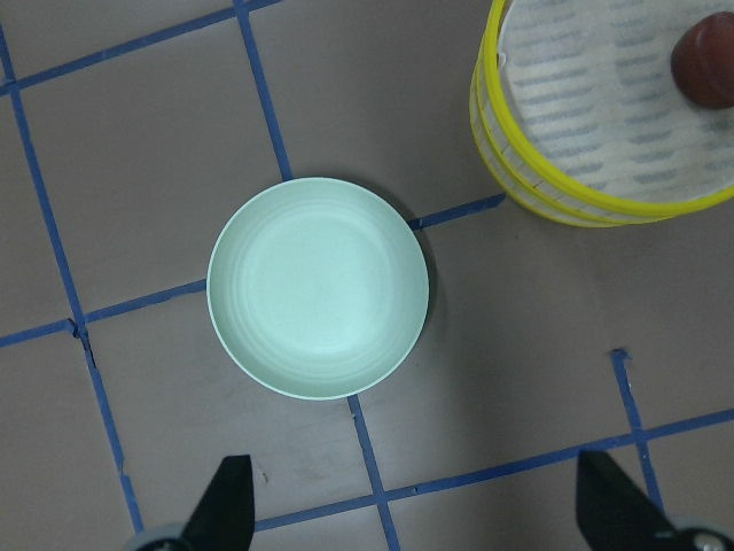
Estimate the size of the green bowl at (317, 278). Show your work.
Actual size ≈ 20.1 cm
Edges: (207, 288), (428, 288)
Size in the image = 428 − 207 = 221 px
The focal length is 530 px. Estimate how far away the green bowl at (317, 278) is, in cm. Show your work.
Distance = focal length × actual size ÷ size in the image = 530 × 20.1 ÷ 221 = 48.2 cm
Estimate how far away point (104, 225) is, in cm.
51.7
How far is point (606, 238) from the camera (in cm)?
47.3
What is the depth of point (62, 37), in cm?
51.5
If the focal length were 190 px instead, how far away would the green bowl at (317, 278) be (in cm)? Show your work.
Distance = focal length × actual size ÷ size in the image = 190 × 20.1 ÷ 221 = 17.3 cm
